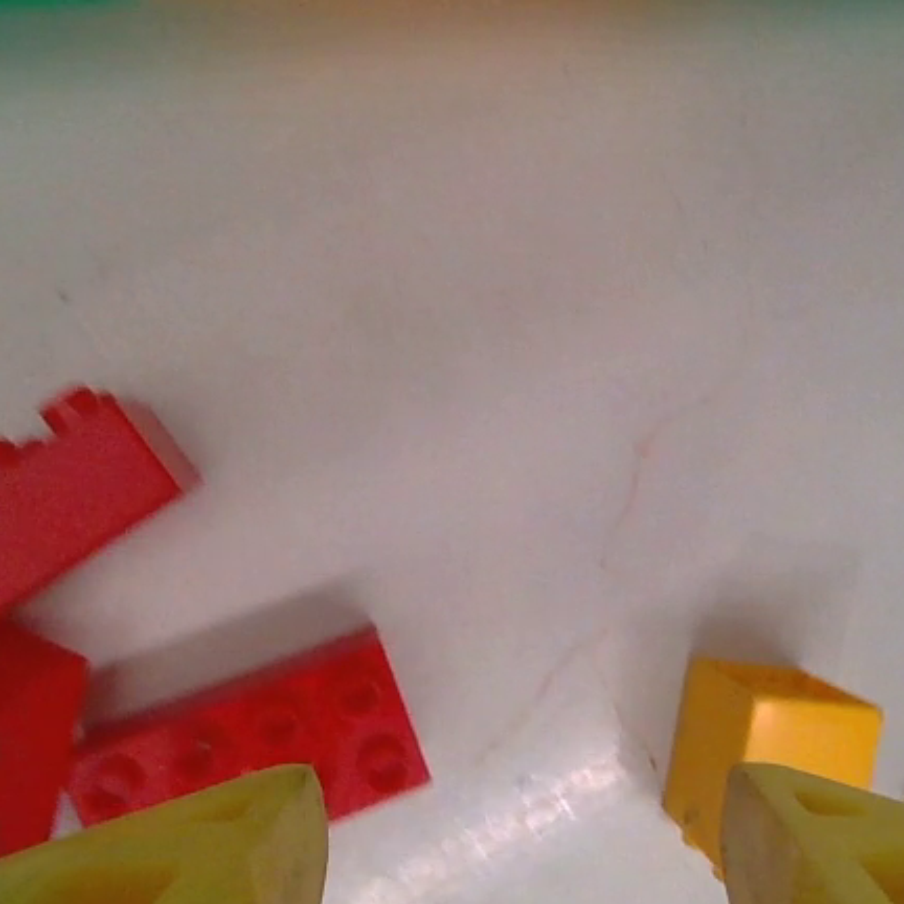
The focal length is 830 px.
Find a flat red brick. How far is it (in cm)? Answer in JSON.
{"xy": [247, 722], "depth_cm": 15.6}
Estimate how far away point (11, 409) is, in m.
0.161
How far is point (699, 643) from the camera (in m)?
0.199
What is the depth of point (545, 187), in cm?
18.2
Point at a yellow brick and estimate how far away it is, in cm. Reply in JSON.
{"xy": [771, 733], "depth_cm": 16.9}
